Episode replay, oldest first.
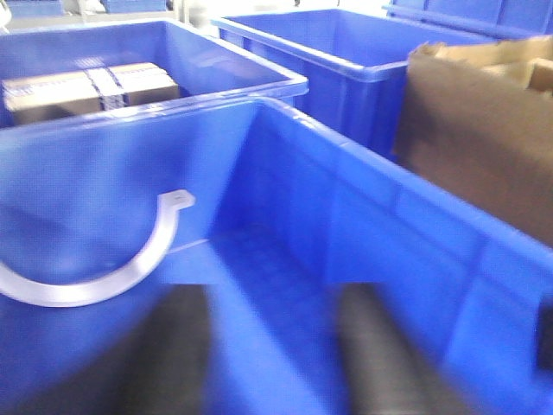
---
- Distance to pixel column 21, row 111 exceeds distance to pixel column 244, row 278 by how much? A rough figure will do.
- Looks like 18 centimeters.
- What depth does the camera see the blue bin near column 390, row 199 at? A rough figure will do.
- About 32 centimeters.
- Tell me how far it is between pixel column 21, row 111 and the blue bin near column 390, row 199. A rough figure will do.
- 55 centimeters
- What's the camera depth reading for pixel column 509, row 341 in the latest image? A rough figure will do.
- Roughly 27 centimeters.
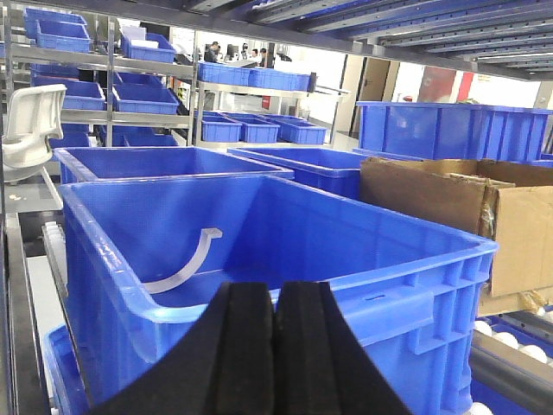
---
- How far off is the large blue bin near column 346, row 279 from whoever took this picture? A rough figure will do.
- It's about 30 centimeters away.
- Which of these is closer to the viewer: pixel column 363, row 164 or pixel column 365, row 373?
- Pixel column 365, row 373, it seems.
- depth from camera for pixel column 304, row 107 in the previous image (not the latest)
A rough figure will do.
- It's 68 centimeters away.
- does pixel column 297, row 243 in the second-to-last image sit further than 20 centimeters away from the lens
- yep
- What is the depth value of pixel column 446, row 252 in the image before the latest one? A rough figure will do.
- 29 centimeters or so.
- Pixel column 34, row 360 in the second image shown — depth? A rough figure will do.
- 43 centimeters or so.
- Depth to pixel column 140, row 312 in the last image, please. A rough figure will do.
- Roughly 23 centimeters from the viewpoint.
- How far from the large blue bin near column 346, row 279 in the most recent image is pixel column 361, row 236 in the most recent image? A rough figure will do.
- I get 24 centimeters.
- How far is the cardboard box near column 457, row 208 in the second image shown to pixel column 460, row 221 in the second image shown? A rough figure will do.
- That's roughly 2 centimeters.
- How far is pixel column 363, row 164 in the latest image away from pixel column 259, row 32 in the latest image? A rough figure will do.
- 49 centimeters or so.
